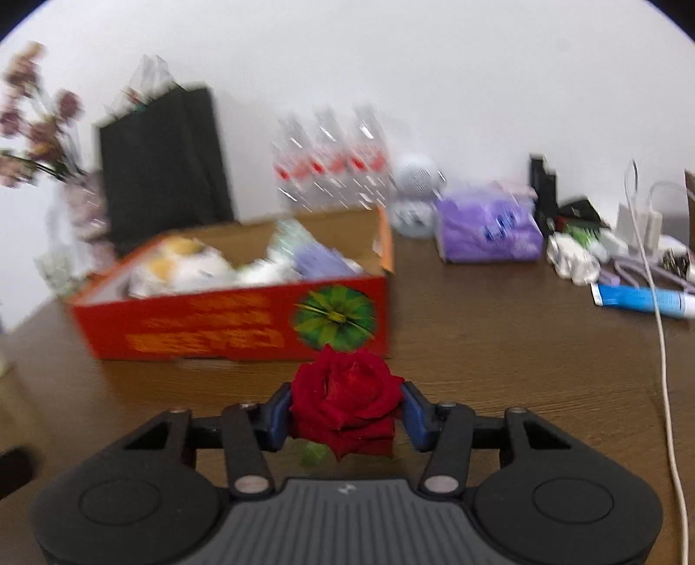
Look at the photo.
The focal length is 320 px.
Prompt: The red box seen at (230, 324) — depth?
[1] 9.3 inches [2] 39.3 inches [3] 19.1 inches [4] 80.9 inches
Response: [1] 9.3 inches

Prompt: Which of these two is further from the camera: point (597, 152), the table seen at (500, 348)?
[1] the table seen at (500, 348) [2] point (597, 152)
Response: [2] point (597, 152)

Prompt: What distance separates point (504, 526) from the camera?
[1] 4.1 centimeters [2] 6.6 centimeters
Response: [1] 4.1 centimeters

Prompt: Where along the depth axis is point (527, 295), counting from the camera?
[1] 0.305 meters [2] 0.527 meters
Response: [1] 0.305 meters

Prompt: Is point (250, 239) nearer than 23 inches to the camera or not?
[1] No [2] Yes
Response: [2] Yes

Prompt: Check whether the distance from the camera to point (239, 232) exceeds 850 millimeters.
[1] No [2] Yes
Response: [1] No

